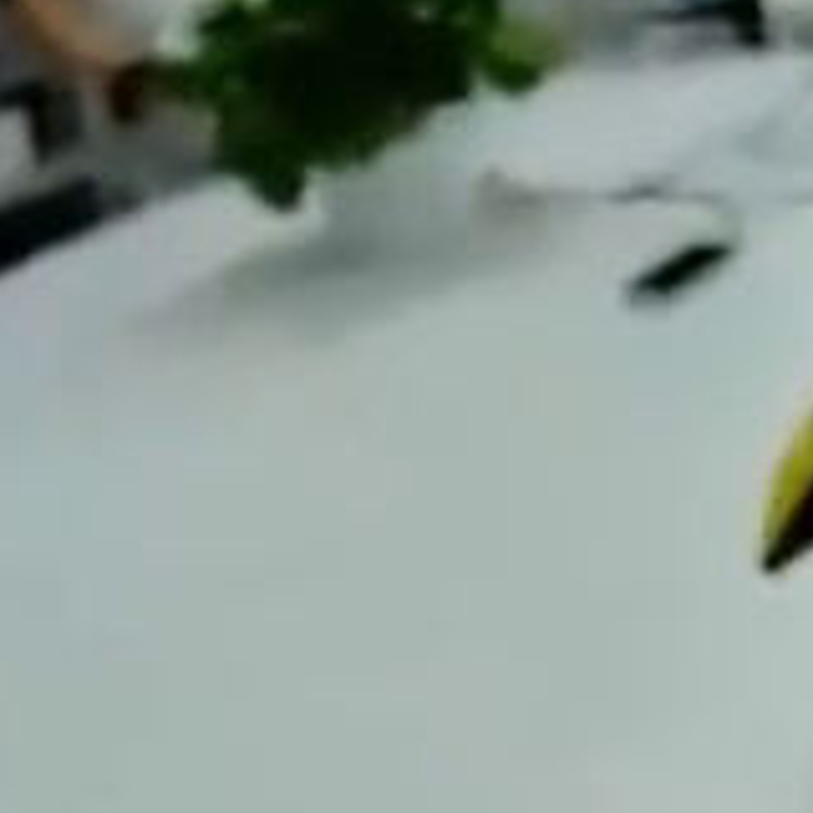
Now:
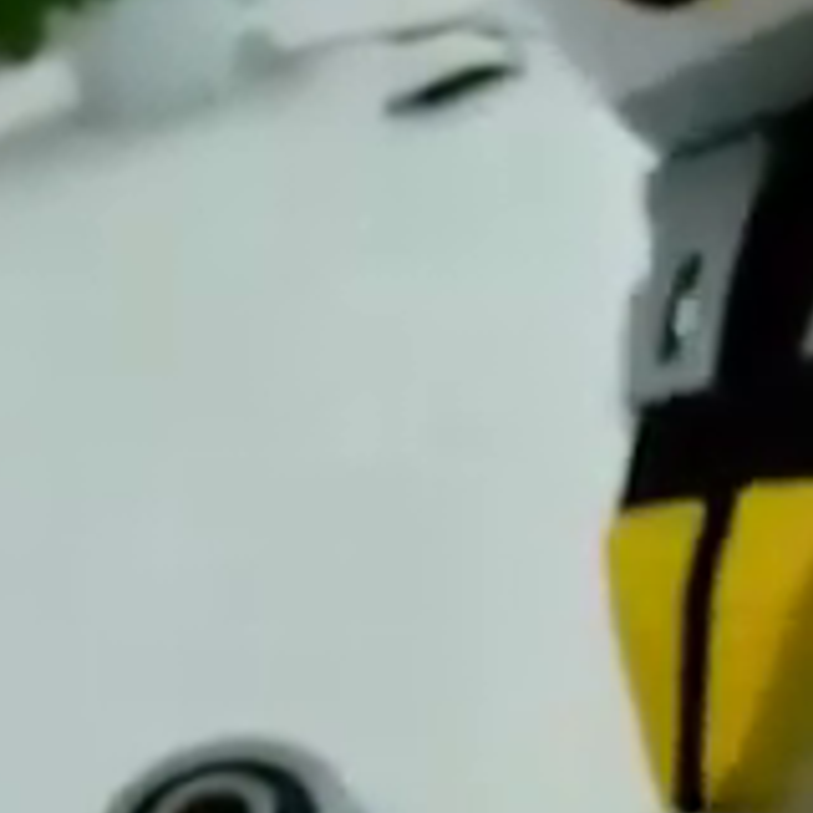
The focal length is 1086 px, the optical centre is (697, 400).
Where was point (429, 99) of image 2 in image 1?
[664, 282]
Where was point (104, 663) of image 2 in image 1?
[468, 802]
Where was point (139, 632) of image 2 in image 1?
[490, 782]
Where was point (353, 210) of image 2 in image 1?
[606, 411]
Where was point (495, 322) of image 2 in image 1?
[725, 542]
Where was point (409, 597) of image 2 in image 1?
[672, 769]
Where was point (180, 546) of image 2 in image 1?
[510, 719]
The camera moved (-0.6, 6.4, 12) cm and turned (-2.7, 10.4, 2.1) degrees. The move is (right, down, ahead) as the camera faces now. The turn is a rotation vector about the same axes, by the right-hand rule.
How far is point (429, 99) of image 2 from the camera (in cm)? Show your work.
Match in image 1: (664, 282)
Lens distortion: too large to triangulate
Estimated depth ≈ 62.6 cm
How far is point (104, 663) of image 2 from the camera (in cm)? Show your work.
Match in image 1: (468, 802)
Lens distortion: too large to triangulate
Estimated depth ≈ 19.2 cm
